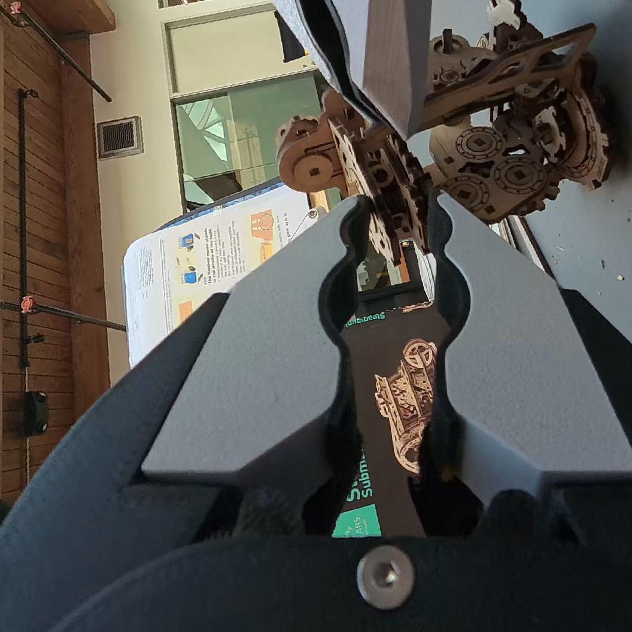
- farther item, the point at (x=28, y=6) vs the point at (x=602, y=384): The point at (x=28, y=6).
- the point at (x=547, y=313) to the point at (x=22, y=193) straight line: 195.4 inches.
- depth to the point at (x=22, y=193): 170.3 inches.
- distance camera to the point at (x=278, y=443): 2.9 inches.
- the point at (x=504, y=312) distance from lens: 3.4 inches.
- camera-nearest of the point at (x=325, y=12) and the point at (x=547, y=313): The point at (x=547, y=313).
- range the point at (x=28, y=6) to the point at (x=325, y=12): 244.9 inches.
